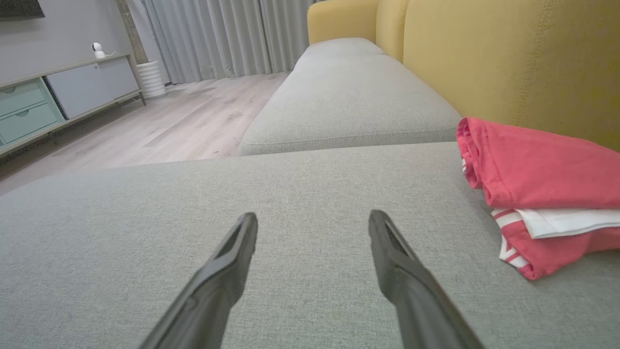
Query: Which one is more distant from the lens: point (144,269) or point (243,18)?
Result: point (243,18)
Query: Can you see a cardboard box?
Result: no
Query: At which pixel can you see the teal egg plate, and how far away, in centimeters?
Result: No teal egg plate in view, so I can't say.
